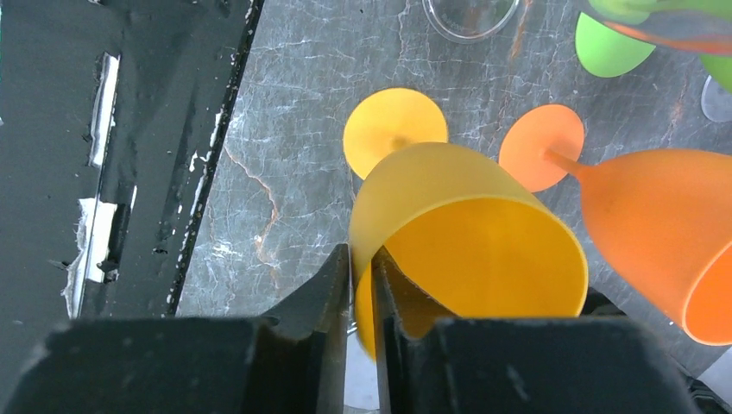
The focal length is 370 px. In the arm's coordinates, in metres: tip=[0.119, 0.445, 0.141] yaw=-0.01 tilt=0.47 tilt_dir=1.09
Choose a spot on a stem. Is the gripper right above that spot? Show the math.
Stem: at (571, 166)
Where the gripper would land: (320, 149)
Error right in the picture ≈ 0.171 m
Error up in the picture ≈ -0.010 m
Picture right, in the arm's axes = (cos(yaw), sin(yaw)) = (cos(-0.01), sin(-0.01)) = (1.000, -0.010)
Picture up, in the arm's axes = (-sin(yaw), cos(yaw)) = (0.010, 1.000)
Move = error right × picture right + error up × picture up = 0.171 × (1.000, -0.010) + (-0.010) × (0.010, 1.000) = (0.171, -0.012) m
Goal = tip + move = (0.119, 0.445) + (0.171, -0.012) = (0.290, 0.433) m
Length of the move = √(0.171² + (-0.012)²) = 0.171 m
Lined up (within 0.02 m)? 0.171 ≥ 0.02, so no
